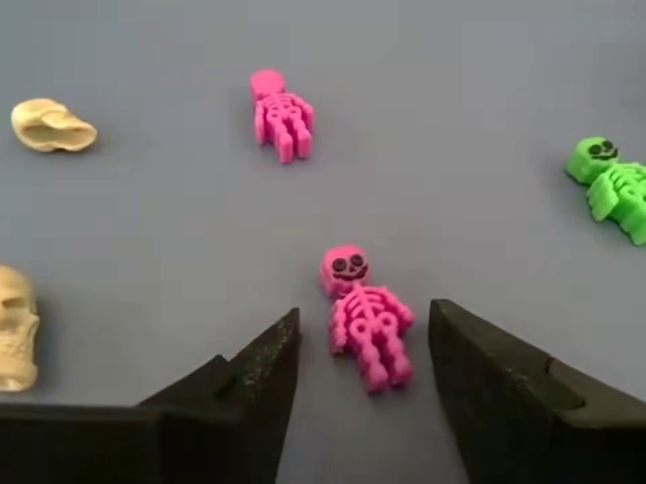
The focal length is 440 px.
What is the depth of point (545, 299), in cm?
11.4
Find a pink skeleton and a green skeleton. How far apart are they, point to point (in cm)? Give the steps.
Pink skeleton: at (370, 317), depth ~ 10.1 cm
Green skeleton: at (627, 199), depth ~ 11.8 cm
Gap in the image plane ~ 7.8 cm
Depth gap = 11.8 - 10.1 = 1.7 cm
Straight-line distance = sqrt(gap in the image plane**2 + depth gap**2) = sqrt(7.8**2 + 1.7**2) = 8.0 cm
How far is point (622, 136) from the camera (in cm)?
14.6
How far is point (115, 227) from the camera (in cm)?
12.5
